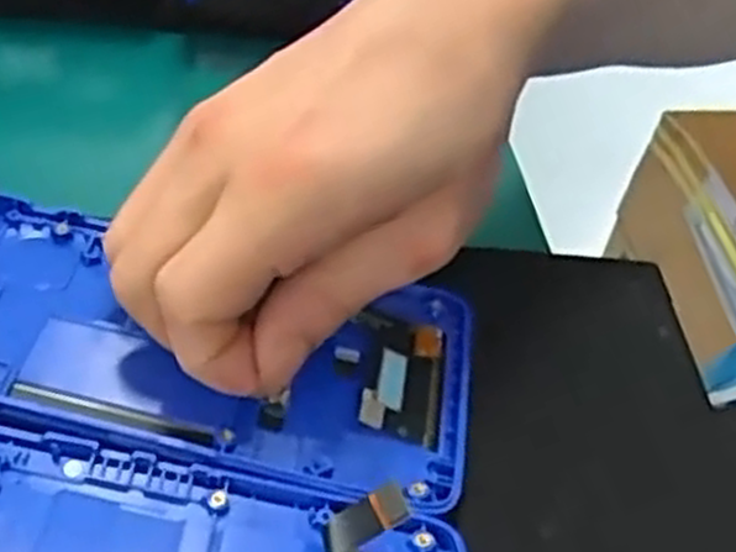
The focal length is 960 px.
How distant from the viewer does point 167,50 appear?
1.378 ft

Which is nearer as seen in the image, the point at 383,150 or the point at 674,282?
the point at 383,150

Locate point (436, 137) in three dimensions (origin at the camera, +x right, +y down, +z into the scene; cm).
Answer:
(1.6, -3.4, 23.9)

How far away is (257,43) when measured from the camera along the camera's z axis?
1.418ft

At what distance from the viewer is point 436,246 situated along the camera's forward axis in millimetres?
254

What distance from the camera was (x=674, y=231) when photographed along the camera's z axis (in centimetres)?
120.0

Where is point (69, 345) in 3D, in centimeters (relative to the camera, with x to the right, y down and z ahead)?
(-8.7, 2.0, 26.9)

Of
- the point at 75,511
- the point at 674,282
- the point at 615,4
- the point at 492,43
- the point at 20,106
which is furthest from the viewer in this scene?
the point at 674,282

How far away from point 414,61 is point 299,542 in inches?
4.83

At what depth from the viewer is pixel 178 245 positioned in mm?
238

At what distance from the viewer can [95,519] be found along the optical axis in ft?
0.755

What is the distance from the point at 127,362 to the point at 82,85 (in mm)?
186

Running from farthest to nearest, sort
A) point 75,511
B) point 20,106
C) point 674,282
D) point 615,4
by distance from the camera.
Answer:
point 674,282
point 20,106
point 615,4
point 75,511

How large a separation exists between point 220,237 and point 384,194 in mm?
41

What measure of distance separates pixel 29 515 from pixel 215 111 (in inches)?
4.34

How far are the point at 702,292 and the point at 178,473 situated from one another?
1.009m

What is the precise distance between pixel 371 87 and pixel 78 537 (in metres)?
0.132

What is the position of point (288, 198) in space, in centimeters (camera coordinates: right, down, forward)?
(-1.9, -1.8, 22.1)

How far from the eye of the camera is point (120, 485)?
237 mm

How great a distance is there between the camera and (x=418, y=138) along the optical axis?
235 mm

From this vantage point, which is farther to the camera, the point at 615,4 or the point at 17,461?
the point at 615,4

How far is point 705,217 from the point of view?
1098 mm
